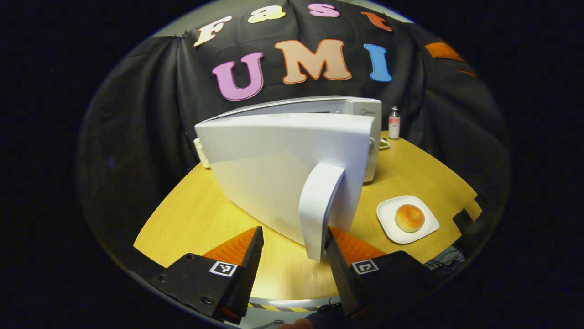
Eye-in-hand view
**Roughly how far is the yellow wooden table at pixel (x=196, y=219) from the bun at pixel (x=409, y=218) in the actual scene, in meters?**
approx. 0.495 metres

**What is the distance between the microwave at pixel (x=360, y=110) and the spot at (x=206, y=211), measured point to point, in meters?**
approx. 0.461 metres

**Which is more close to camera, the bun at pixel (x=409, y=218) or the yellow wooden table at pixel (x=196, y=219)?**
the bun

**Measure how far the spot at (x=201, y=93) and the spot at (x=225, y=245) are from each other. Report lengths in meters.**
approx. 0.896 metres

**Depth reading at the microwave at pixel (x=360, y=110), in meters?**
approx. 0.238 metres

